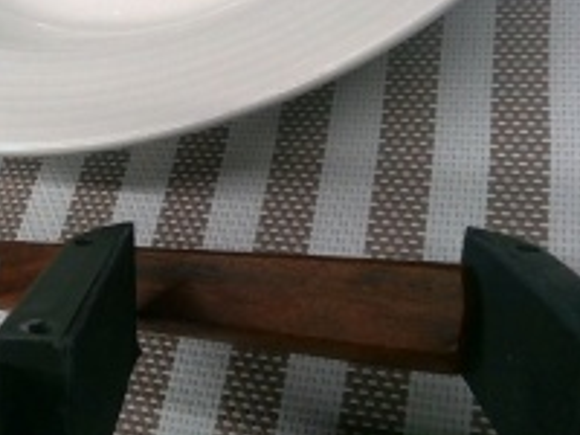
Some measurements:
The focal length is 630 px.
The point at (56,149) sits 10.8 cm from the camera.
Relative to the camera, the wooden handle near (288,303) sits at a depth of 9.3 cm.
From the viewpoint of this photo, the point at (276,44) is 11.5 cm away.
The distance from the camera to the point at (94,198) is 14.4 cm.
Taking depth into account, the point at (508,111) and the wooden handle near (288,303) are 7.4 cm apart.
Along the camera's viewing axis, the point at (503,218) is 12.9 cm out.
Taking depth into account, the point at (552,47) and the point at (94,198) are 10.8 cm apart.
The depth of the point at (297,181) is 13.9 cm.
